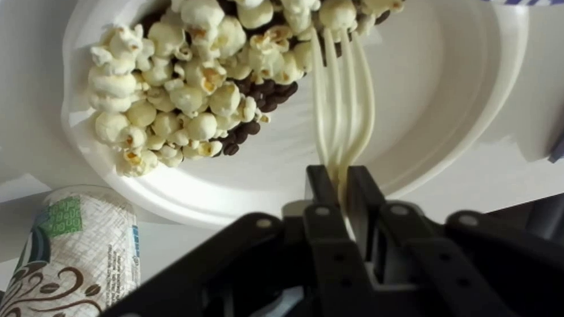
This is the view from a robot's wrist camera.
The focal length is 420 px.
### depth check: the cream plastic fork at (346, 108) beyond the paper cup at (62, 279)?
No.

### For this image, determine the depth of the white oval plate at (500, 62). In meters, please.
0.198 meters.

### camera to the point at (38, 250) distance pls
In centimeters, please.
22.4 centimeters.

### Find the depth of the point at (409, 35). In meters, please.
0.201 meters.

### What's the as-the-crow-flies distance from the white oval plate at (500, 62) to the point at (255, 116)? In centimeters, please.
11.9 centimeters.

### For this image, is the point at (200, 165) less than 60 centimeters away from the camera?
Yes.

